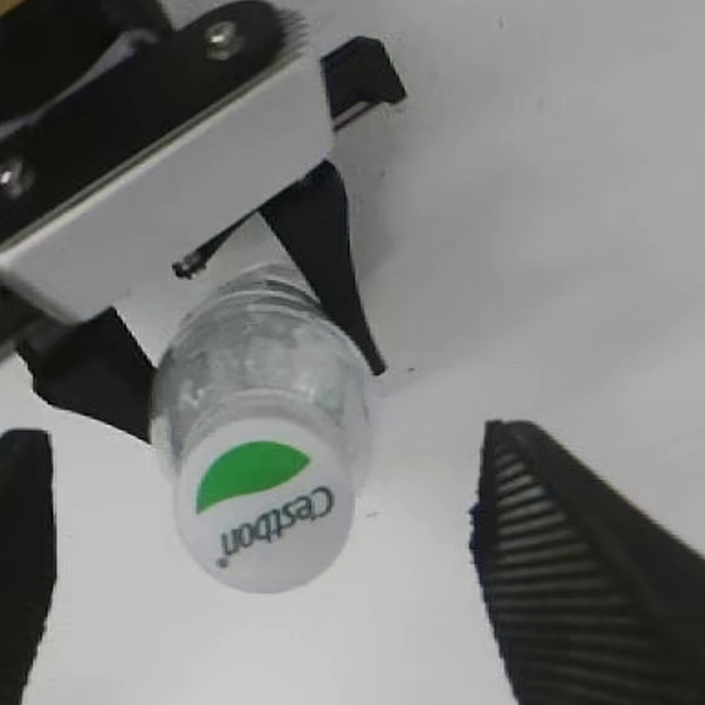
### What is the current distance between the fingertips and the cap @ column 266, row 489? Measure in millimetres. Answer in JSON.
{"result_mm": 28}

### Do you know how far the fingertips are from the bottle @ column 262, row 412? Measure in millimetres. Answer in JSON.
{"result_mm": 33}

